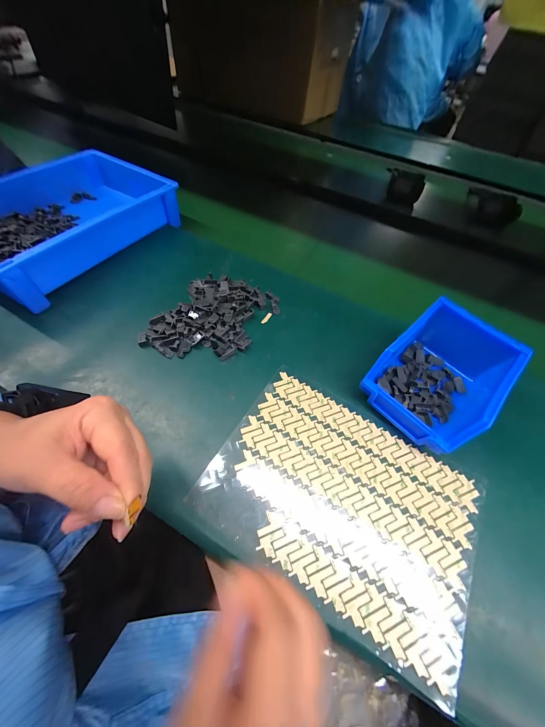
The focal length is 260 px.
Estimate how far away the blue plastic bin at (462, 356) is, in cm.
28.8
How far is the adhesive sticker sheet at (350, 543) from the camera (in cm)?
25.0
